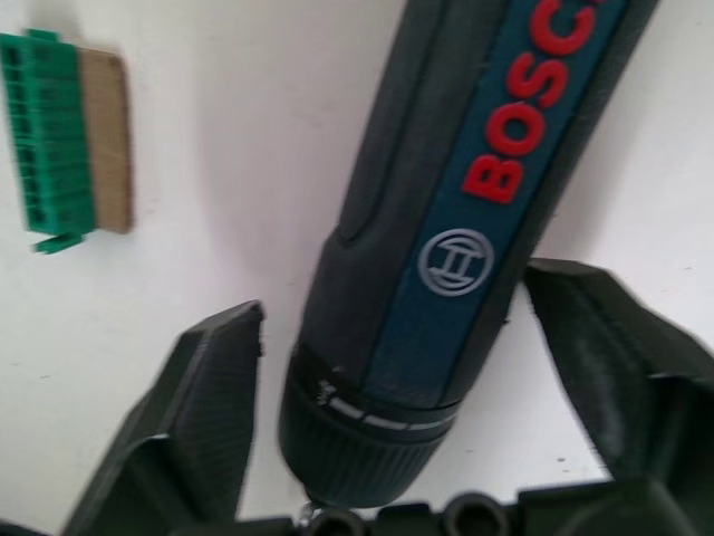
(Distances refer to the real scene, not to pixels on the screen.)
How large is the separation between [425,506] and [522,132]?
58mm

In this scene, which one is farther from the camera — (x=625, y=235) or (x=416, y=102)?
(x=625, y=235)

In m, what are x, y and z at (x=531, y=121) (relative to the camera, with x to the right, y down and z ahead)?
(0.027, -0.022, 0.066)

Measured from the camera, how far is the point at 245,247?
0.112 m

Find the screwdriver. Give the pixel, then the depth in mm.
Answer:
(469,201), 70 mm

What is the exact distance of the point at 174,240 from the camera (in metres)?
0.115

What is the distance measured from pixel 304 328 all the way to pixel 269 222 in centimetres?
3.0

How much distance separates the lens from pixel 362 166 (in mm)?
79

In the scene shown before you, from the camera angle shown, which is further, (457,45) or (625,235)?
(625,235)

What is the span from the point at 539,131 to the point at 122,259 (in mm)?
108

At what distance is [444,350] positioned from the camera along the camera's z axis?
0.081 metres

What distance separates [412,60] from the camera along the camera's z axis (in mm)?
68

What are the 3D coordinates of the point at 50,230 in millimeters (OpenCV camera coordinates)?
(-76, -8, 107)

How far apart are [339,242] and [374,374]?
26 millimetres

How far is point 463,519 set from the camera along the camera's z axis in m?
0.061

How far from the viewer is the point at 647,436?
0.211 feet

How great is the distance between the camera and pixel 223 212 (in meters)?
0.109

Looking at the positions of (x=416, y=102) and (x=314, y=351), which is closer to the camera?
(x=416, y=102)
